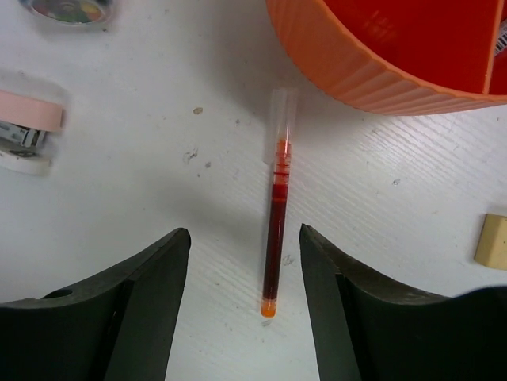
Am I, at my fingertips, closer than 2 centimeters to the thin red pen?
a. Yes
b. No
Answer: b
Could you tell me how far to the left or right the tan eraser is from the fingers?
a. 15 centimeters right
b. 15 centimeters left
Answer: a
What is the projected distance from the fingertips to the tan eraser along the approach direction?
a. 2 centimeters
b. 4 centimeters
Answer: a
